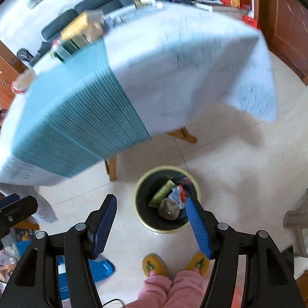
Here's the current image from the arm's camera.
**Of the overhanging cloth at pixel (78, 123) and point (177, 209), which has the smaller depth?
a. point (177, 209)
b. the overhanging cloth at pixel (78, 123)**
b

**Which has more distance from the camera: point (228, 86) or point (92, 87)?
a. point (92, 87)
b. point (228, 86)**
b

**whether point (199, 56) is farther from the viewer than point (50, 213)
a. No
b. Yes**
a

**Would you say point (262, 101) or point (38, 147) is farther from the camera?
a. point (262, 101)
b. point (38, 147)**
a

**Work out how far the overhanging cloth at pixel (78, 123) is from point (38, 147).
a. 0.4 inches
b. 0.8 inches
c. 3.5 inches
d. 1.7 inches**
c

**Give me the direct distance from point (50, 213) to point (199, 56).
a. 22.1 inches
b. 35.1 inches**
a

